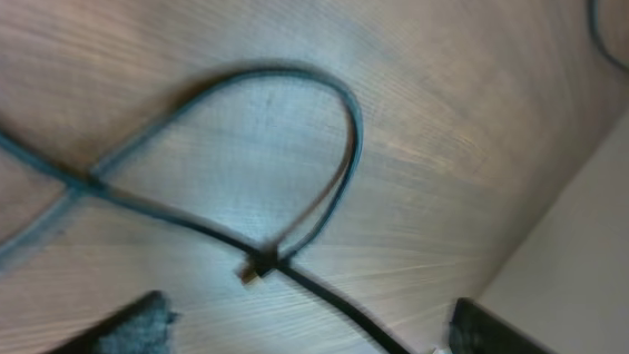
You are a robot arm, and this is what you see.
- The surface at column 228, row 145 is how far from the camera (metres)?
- 0.171 metres
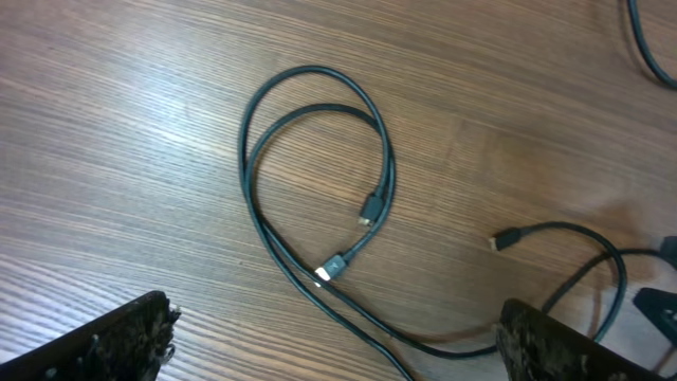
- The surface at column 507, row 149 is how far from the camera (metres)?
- 0.299 metres
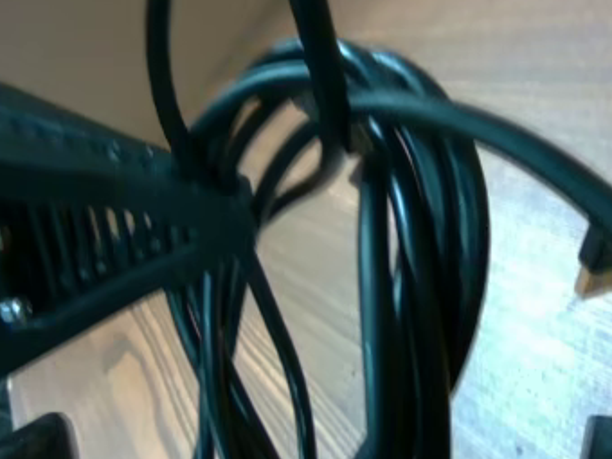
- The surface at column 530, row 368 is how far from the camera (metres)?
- 0.296 metres
